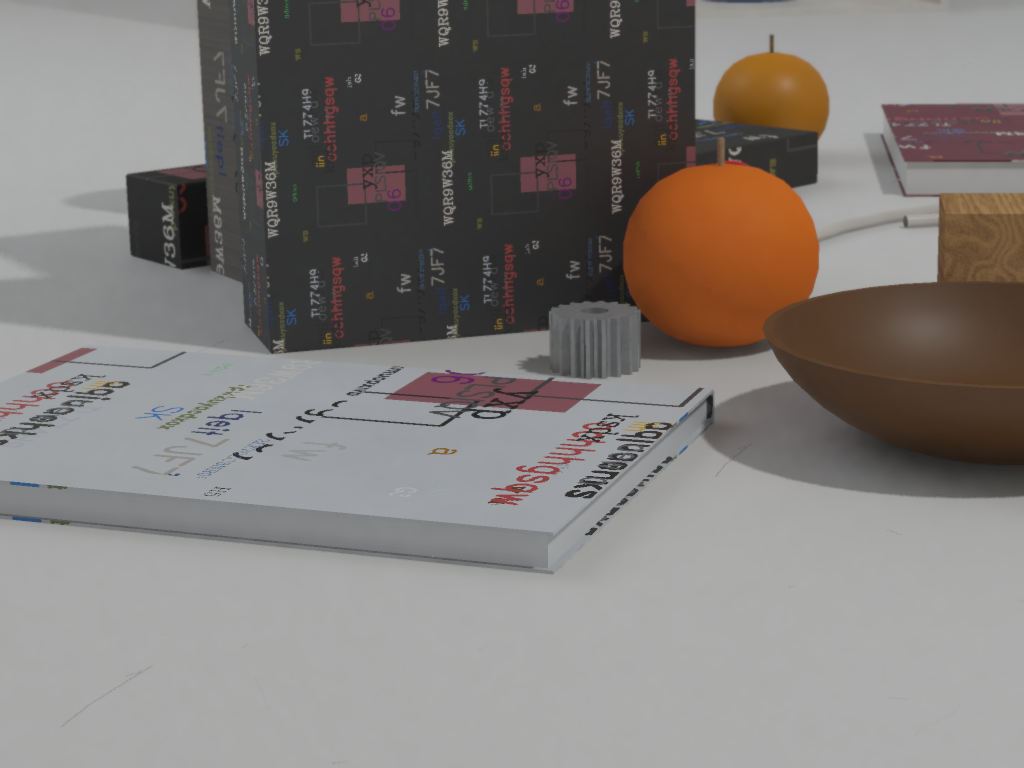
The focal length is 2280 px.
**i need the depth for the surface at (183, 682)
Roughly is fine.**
21 inches

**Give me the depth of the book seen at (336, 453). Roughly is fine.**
27 inches

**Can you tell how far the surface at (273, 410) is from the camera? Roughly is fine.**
28 inches

